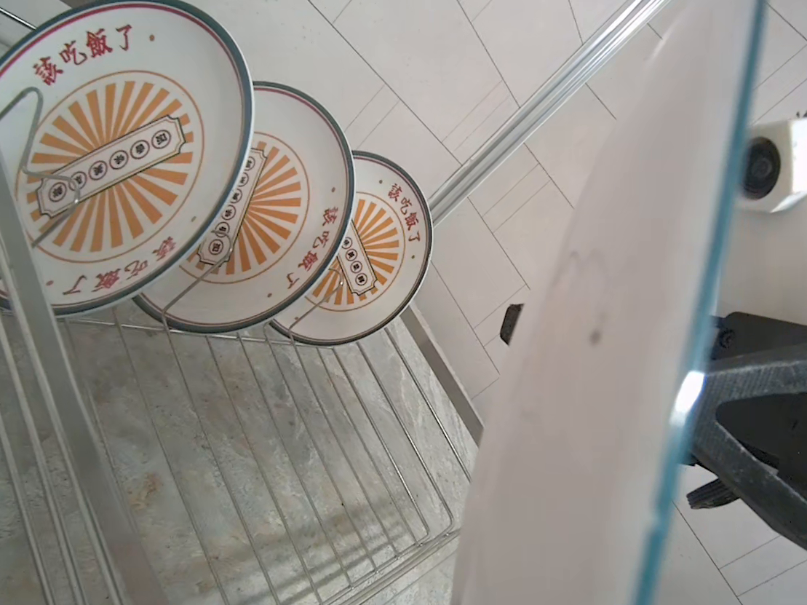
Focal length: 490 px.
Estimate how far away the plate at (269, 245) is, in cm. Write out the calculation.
Actual size ≈ 16.7 cm
Edges: (204, 332), (327, 112)
Size in the image = √((327 - 204)² + (332 - 112)²) = 252 px
Depth = focal length · actual size / size in the image = 490 · 16.7 / 252 = 32.5 cm
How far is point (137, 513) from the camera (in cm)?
26.8
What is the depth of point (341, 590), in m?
0.347
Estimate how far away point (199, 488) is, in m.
0.307
